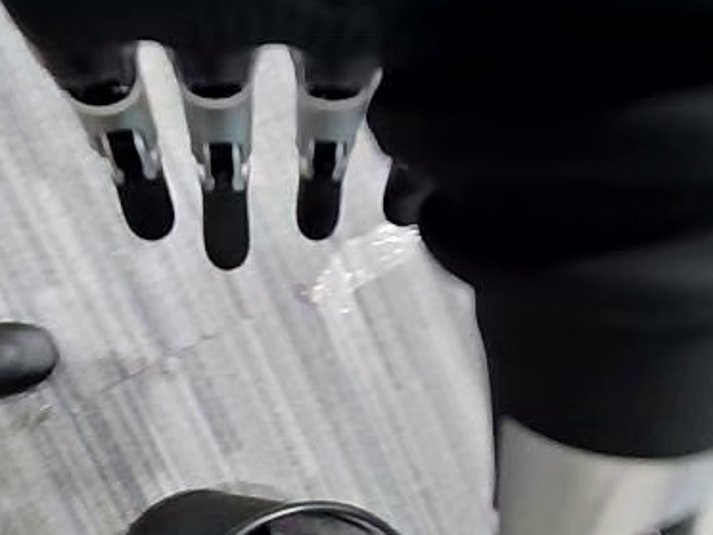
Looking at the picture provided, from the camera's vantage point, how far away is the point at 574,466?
0.218 feet

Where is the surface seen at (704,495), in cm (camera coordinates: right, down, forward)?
(4.0, 2.7, 7.0)

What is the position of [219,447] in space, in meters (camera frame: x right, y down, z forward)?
(-0.140, 0.185, 0.567)

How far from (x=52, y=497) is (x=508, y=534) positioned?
52.5 centimetres

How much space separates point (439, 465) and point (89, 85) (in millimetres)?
693

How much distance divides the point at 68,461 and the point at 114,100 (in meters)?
0.48

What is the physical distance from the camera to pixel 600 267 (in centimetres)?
5.5

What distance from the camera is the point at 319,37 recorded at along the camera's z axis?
0.231ft

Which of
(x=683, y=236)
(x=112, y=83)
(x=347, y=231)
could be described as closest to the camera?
(x=683, y=236)

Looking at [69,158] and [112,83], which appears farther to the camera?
[69,158]

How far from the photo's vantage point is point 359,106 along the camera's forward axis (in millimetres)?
139

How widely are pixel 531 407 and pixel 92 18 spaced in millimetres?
67

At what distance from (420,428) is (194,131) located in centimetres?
62.7

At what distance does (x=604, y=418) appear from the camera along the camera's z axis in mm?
62

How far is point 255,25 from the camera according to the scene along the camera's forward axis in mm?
70

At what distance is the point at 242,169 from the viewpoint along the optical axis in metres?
0.16

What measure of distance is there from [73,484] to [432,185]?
544mm

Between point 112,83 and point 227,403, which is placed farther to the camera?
point 227,403

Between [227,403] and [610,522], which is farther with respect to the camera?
[227,403]

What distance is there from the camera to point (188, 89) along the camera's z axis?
4.80 inches

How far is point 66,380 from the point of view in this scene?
0.50m

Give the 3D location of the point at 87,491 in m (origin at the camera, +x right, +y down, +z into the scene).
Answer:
(-0.252, 0.209, 0.492)

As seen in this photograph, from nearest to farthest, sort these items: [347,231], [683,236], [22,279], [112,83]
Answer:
[683,236] < [112,83] < [22,279] < [347,231]
